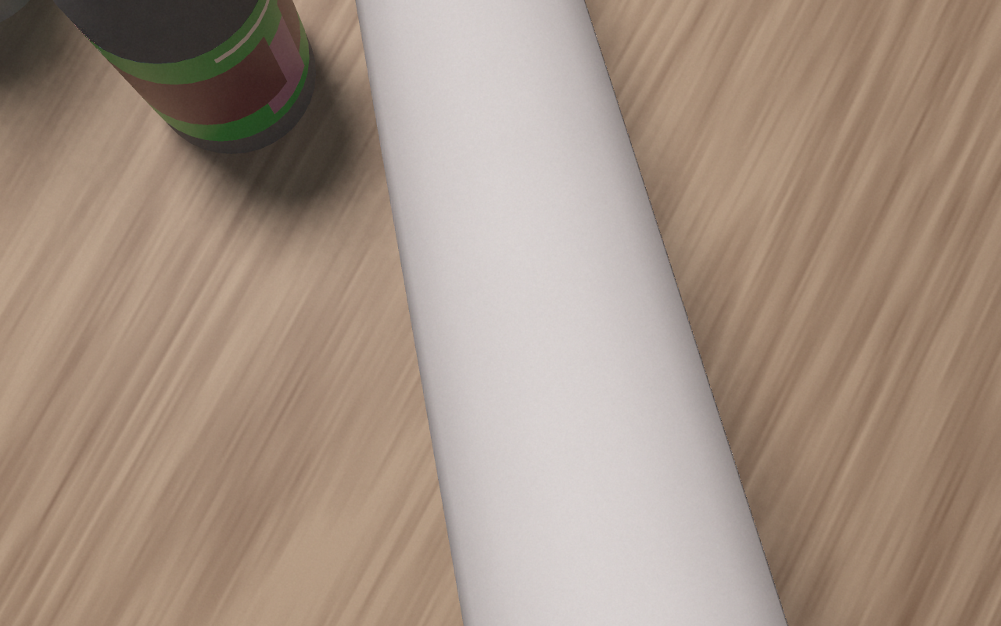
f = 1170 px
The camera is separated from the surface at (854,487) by 35.6cm.
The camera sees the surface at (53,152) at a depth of 36.5cm.
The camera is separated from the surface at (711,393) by 16.4cm.
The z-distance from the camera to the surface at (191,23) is 26.8cm.
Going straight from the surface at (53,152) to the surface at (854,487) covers 26.9cm.
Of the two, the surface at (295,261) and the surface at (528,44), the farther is the surface at (295,261).
